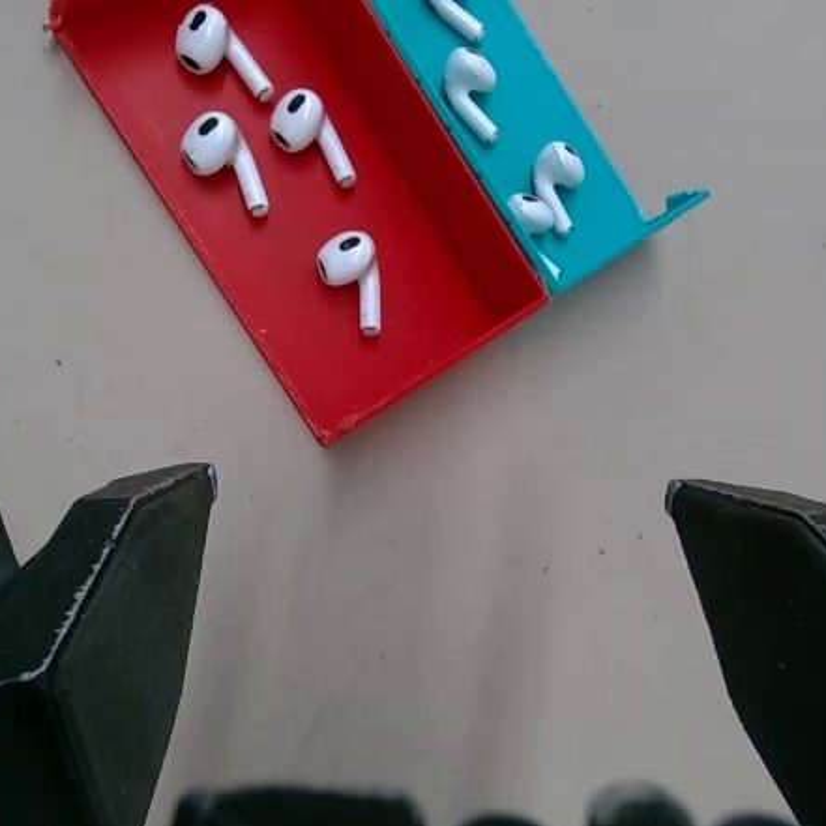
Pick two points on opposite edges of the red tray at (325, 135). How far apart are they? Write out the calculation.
Physical size ≈ 7.7 cm
Opposite edges: (181, 229), (412, 79)
Size in the image = √((412 − 181)² + (229 − 79)²) = 275 px
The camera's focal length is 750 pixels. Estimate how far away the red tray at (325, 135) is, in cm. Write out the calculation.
Distance = focal length × physical size ÷ size in the image = 750 × 7.7 ÷ 275 = 21.0 cm
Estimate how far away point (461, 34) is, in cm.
24.4
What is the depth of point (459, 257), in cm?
22.6
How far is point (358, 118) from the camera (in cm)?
22.7
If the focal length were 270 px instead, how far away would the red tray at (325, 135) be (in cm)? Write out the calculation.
Distance = focal length × physical size ÷ size in the image = 270 × 7.7 ÷ 275 = 7.6 cm
